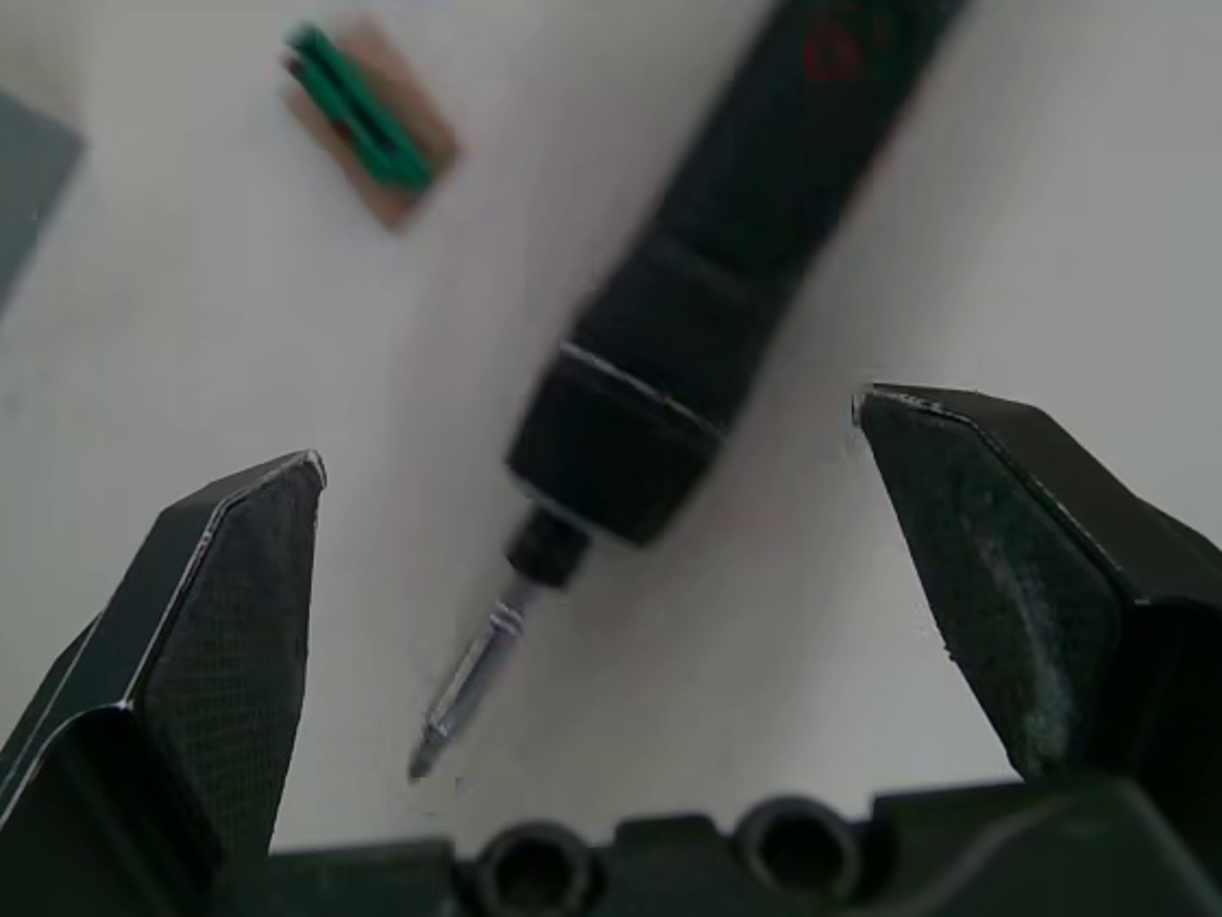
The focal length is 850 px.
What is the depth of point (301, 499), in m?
0.101
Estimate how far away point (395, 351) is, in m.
0.198
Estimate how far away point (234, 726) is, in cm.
7.3
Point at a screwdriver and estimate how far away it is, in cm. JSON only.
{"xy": [643, 388], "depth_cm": 15.4}
